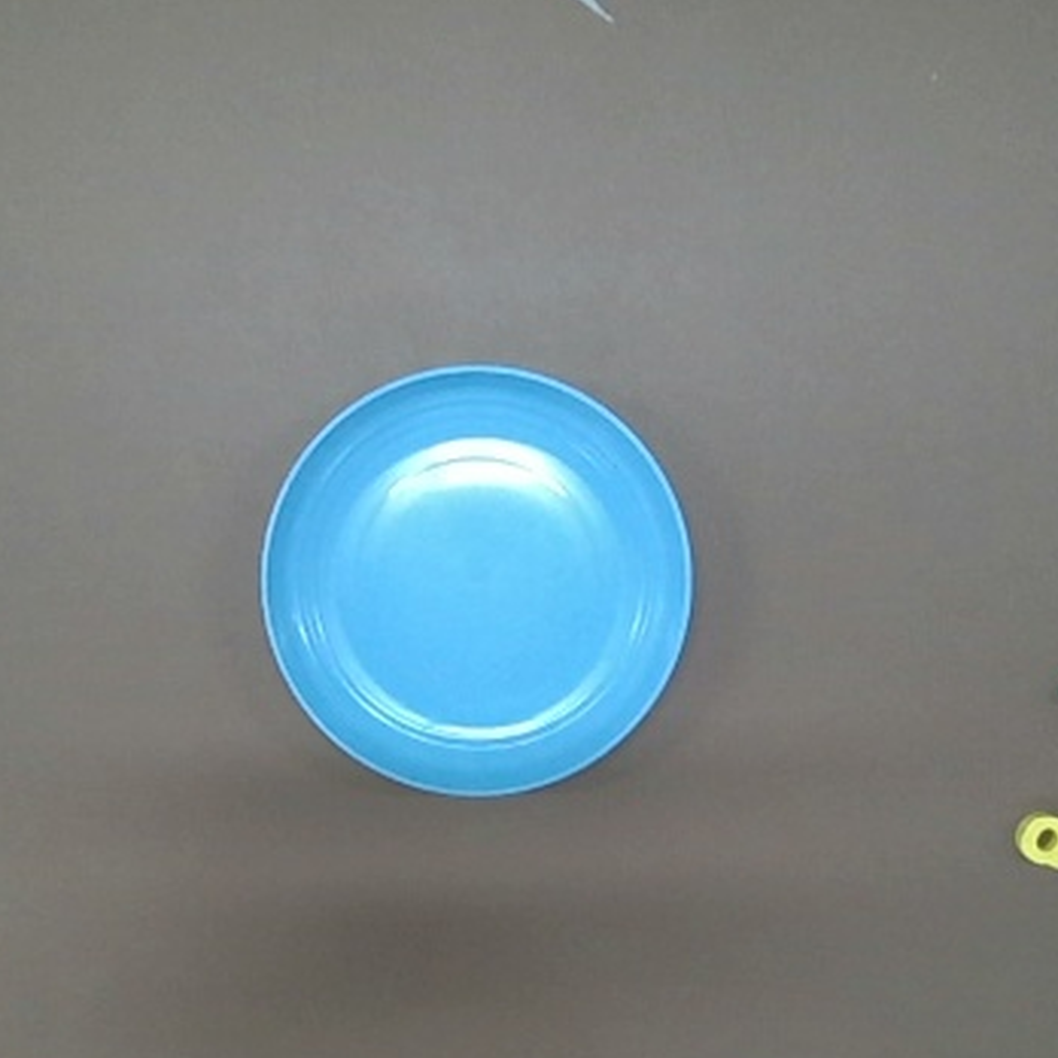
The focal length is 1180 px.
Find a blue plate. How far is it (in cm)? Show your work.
Position in the image: (478, 582)
Endpoints: (259, 582), (694, 582)
Size in the image = 694 − 259 = 435 px
Physical size ≈ 19.9 cm
Distance = focal length × physical size / size in the image = 1180 × 19.9 / 435 = 54.0 cm
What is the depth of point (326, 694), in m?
0.56
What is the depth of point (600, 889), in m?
0.58
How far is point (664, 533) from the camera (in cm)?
53.8
